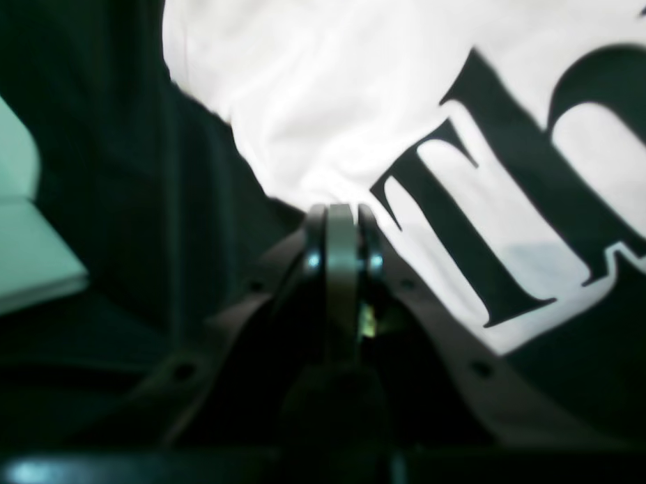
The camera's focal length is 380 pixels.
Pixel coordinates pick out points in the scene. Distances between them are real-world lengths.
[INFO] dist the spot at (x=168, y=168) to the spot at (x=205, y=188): 32 millimetres.
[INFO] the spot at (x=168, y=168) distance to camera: 241 millimetres.
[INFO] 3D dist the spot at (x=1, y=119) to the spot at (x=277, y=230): 315 millimetres.
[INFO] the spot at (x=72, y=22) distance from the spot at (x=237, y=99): 154 millimetres.
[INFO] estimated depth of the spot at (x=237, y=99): 192 millimetres.
